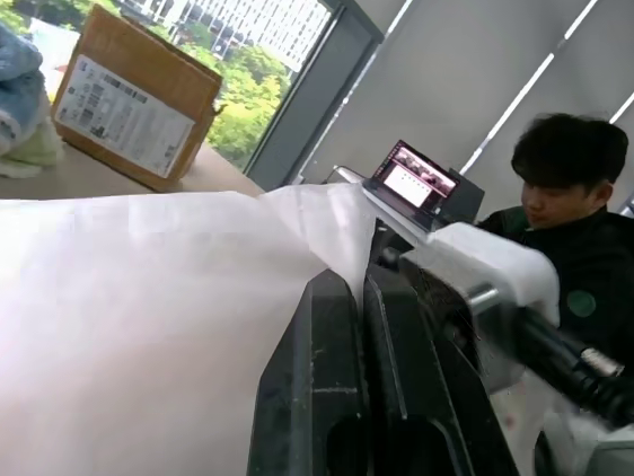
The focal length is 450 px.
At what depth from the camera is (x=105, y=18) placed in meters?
0.428

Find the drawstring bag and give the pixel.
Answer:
[117,318]

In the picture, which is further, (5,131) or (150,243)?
(5,131)

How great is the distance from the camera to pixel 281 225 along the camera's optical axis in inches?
4.29

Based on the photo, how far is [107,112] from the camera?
462mm

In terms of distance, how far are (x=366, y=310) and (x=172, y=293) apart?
44 millimetres

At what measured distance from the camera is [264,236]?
0.350ft

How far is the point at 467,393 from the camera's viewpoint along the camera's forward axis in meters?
0.062

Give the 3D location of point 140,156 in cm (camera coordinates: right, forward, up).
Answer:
(-19.2, 48.3, 8.9)

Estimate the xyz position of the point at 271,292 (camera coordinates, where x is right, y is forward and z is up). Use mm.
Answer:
(-10, 100, -12)

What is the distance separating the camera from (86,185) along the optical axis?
1.408ft

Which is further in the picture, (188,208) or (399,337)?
(188,208)

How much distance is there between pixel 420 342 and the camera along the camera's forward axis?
0.066 m

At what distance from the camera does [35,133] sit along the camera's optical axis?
1.222 feet

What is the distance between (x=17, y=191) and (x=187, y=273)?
344mm

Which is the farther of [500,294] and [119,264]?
[500,294]

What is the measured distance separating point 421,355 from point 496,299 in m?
0.088
